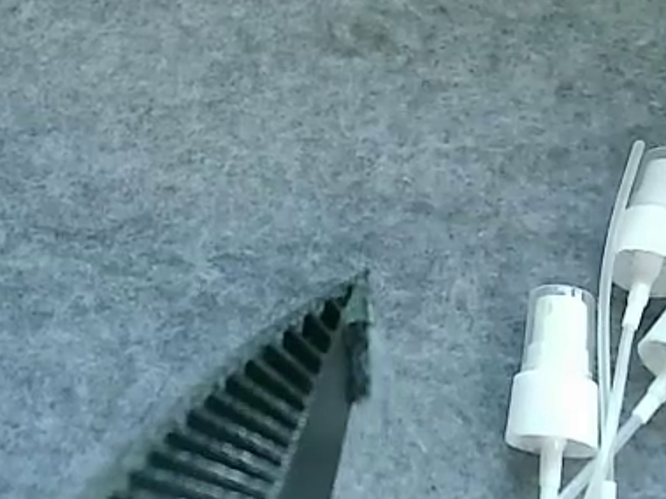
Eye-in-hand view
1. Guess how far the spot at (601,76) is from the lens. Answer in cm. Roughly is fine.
26 centimeters
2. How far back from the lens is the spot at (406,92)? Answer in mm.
257 millimeters
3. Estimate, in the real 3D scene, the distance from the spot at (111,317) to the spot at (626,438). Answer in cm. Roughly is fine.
14 centimeters
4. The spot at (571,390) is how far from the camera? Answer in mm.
196 millimeters
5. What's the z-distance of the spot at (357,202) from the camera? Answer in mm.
241 millimeters
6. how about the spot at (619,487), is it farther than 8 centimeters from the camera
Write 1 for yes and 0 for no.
1
